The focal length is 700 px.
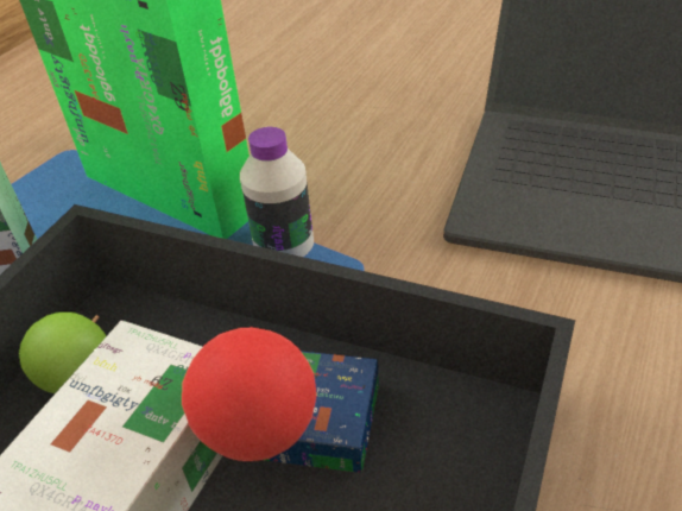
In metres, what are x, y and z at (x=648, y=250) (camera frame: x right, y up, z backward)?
(0.264, 0.005, -0.591)

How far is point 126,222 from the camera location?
1.832 ft

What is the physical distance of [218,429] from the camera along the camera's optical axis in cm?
38.5

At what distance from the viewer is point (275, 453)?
39.9 centimetres

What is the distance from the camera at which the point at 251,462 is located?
1.557 feet

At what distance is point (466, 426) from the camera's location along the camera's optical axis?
0.484m

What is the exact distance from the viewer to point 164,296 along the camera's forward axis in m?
0.598

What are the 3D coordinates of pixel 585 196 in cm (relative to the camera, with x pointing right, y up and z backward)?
(23.0, 5.5, -64.9)

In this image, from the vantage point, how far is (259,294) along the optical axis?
54.8 cm

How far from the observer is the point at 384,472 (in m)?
0.462

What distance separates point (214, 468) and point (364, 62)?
581 mm

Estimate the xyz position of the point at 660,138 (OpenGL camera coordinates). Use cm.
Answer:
(33.0, 12.1, -71.2)

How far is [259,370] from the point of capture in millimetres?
383
